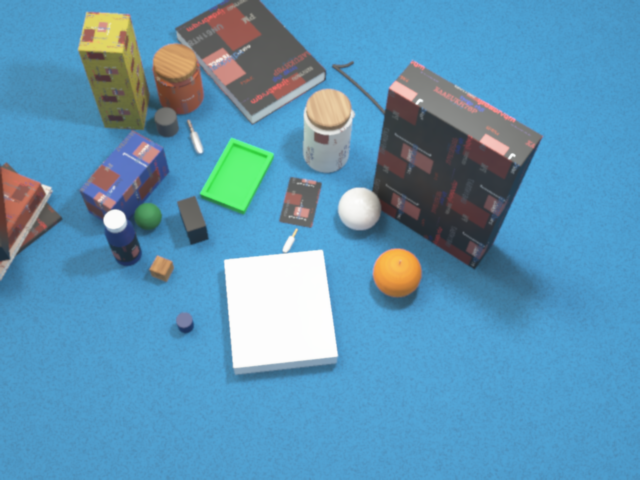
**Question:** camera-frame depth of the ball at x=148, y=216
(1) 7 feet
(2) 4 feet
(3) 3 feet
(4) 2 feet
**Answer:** 2

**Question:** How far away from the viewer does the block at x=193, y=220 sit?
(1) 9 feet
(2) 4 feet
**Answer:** 2

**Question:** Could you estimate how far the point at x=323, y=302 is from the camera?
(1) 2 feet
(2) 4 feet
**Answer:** 2

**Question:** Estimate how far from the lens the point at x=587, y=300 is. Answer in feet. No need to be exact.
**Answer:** 4 feet

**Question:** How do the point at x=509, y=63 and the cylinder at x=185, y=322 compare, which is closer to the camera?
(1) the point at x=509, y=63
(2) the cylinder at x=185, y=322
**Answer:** 2

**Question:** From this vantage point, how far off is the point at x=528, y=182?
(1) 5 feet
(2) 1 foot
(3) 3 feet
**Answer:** 1

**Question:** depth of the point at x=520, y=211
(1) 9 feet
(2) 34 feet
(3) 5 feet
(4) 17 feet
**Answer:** 3

